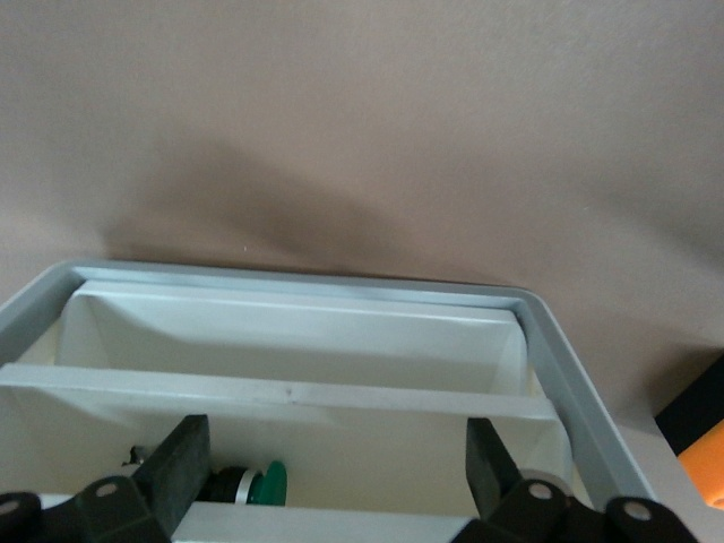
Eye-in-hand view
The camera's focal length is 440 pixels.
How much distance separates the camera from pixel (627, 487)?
6.2 in
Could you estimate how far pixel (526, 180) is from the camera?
8.9 in
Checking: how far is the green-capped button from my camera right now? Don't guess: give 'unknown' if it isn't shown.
8.1 in
